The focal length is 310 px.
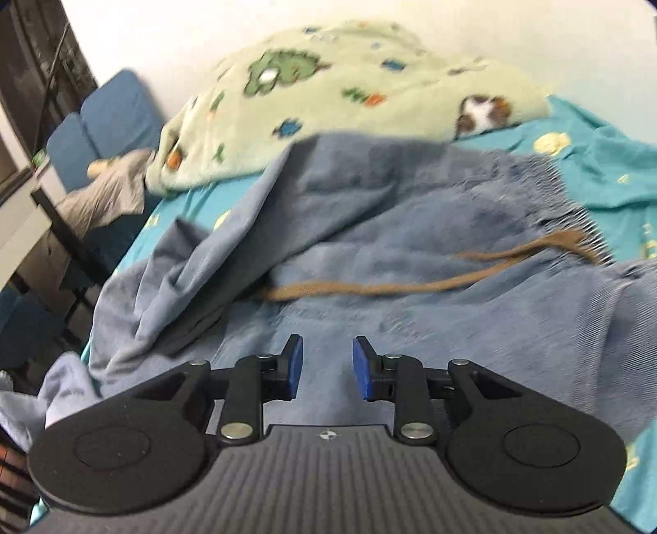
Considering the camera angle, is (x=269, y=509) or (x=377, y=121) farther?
(x=377, y=121)

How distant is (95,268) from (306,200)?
80.7 cm

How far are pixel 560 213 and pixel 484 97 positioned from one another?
294mm

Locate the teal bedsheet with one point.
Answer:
(607, 164)

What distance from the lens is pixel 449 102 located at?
0.41 metres

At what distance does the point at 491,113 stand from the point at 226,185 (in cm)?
50.7

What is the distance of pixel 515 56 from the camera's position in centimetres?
58.4

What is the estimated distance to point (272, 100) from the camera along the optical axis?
1.778 feet

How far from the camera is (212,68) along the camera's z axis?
848 mm

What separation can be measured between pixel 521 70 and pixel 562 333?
32.91 inches

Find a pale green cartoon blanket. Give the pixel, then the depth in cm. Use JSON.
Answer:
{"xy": [328, 94], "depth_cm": 51.2}

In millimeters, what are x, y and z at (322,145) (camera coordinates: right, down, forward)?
(-7, -128, 300)

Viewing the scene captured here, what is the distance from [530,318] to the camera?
0.17 meters

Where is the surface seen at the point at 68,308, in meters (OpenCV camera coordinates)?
(-1.447, 0.220, 1.230)

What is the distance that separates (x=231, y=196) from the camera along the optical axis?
531 millimetres

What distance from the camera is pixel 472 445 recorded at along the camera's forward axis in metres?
0.05

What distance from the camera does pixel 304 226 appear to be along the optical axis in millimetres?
285

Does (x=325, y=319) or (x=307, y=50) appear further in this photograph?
(x=307, y=50)

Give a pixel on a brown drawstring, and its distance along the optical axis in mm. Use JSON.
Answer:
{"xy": [410, 288], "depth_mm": 238}

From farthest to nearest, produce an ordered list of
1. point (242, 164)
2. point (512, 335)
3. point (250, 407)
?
1. point (242, 164)
2. point (512, 335)
3. point (250, 407)

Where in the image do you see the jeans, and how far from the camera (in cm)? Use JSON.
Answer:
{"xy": [410, 230], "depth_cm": 28.9}
